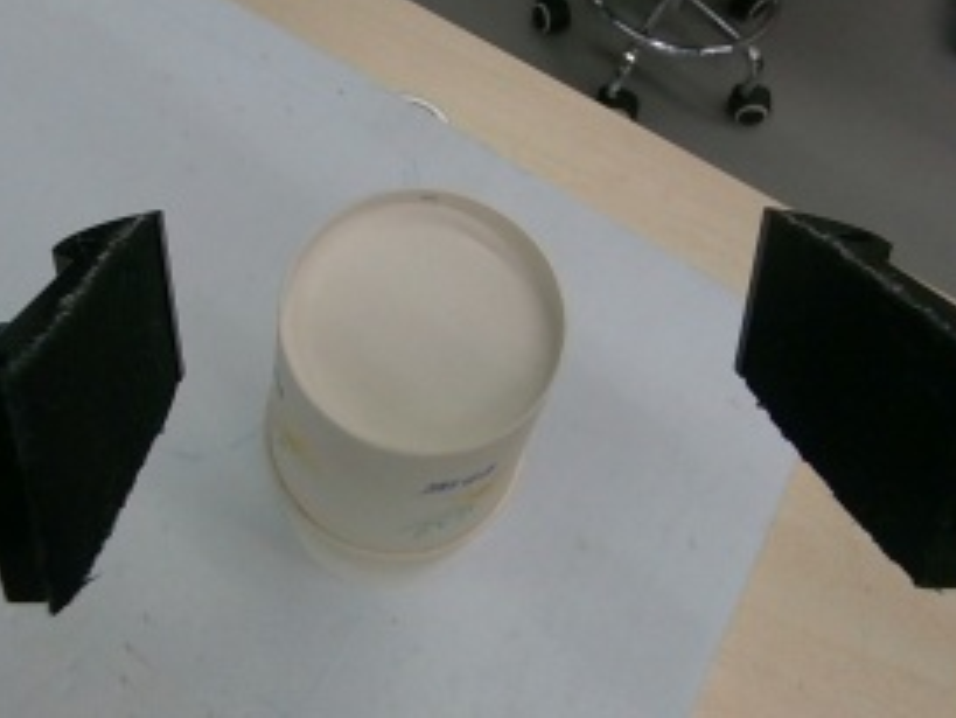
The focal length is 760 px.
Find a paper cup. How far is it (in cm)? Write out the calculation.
Pixel: (421, 302)
Edges: (278, 323), (532, 423)
Size in pixels = √((532 - 278)² + (423 - 323)²) = 273 px
Actual size ≈ 4.8 cm
Distance from the camera = focal length × actual size / size in pixels = 760 × 4.8 / 273 = 13.4 cm
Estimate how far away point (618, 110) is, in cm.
111.7
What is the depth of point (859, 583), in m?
0.30
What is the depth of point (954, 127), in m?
1.20
